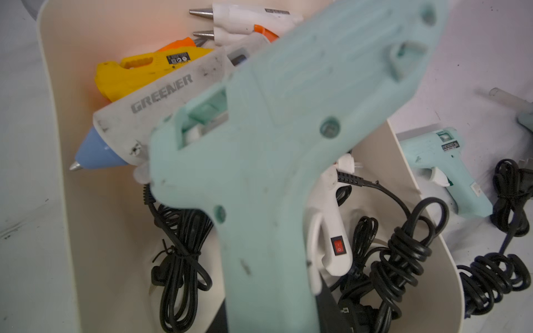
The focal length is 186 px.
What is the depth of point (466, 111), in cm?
27.8
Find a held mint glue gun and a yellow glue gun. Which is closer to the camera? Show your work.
Held mint glue gun: at (273, 129), depth ≈ 5.6 cm
Yellow glue gun: at (138, 72), depth ≈ 15.9 cm
Depths: 5.6 < 15.9
Closer: held mint glue gun
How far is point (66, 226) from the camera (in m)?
0.10
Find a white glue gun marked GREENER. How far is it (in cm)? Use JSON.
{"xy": [161, 98], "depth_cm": 12.1}
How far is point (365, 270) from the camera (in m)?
0.20
